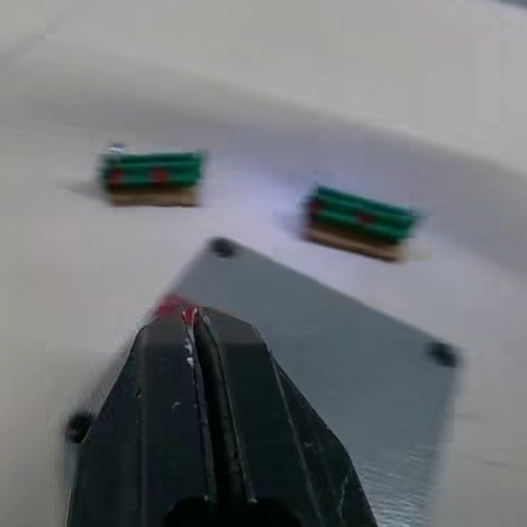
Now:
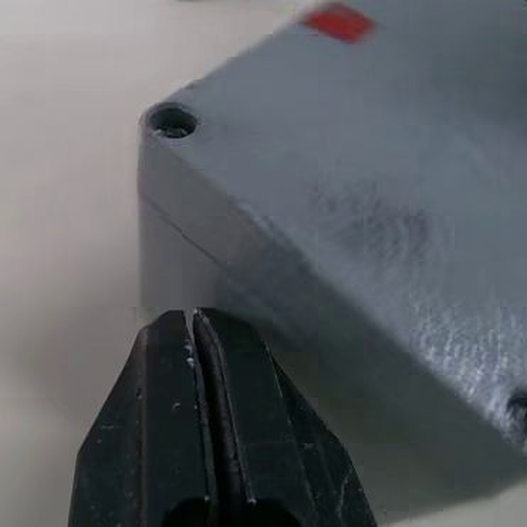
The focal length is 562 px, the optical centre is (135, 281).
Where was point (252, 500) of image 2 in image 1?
on the gripper
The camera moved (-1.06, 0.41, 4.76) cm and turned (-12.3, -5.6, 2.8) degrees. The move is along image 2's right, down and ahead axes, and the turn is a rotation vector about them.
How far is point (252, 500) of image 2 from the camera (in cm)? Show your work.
Match in image 1: it moves with the camera, so can't triangulate
Depth: about 5.7 cm
